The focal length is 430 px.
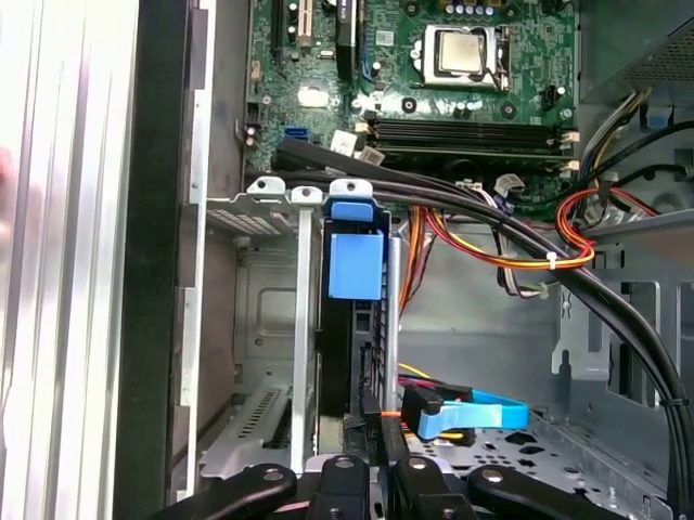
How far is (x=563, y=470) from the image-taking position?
229mm

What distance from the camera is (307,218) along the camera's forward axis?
175mm

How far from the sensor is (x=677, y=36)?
0.24 meters

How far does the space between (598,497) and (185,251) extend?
0.718ft

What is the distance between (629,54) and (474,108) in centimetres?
10.0

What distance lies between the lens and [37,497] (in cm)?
32.3

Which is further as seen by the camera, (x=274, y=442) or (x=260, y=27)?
(x=260, y=27)

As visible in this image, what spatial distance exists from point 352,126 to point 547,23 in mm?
168

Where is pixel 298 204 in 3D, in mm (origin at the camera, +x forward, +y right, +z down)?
(175, -20, -25)

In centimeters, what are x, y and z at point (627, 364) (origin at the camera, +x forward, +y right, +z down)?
(31.3, 20.6, 7.3)

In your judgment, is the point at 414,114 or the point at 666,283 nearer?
the point at 666,283

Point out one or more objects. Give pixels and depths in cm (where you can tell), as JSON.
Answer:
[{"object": "blue data cable", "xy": [477, 414]}, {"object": "disk", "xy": [355, 314], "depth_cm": 17.6}, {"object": "motherboard", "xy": [435, 76], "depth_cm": 31.3}, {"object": "metal drive cage", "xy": [272, 325], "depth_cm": 32.4}]

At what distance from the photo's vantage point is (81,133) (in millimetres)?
333

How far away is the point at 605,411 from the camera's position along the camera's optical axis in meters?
0.27

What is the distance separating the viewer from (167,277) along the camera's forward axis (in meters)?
0.15

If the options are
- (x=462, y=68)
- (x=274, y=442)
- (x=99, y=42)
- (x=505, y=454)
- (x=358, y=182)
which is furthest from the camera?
(x=99, y=42)

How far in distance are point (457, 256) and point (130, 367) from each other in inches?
9.61

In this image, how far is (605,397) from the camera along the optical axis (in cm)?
27.3
